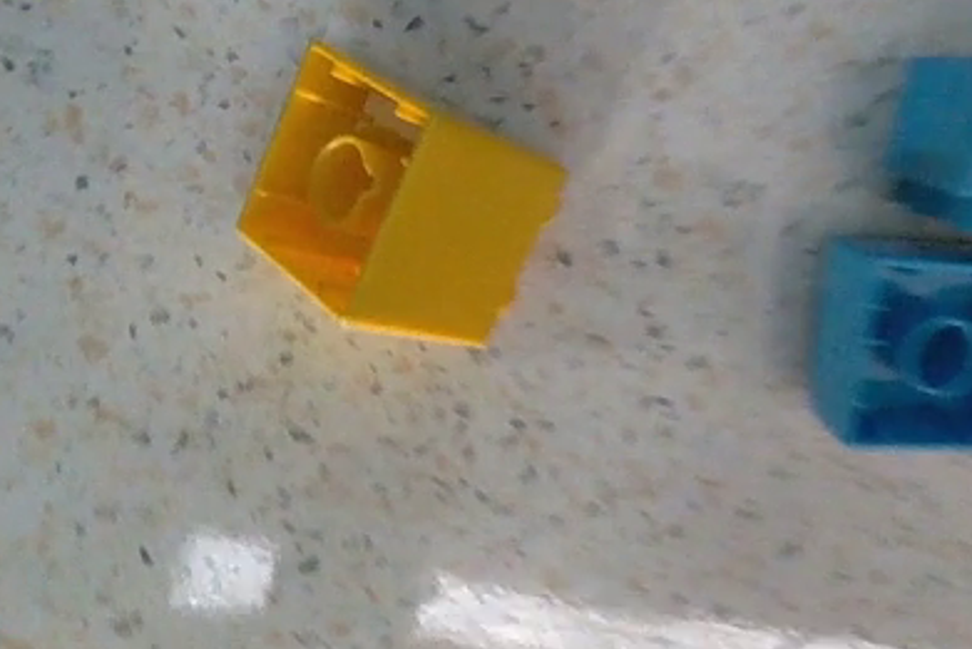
the yellow brick seen at (401, 197) measured width: 42 mm.
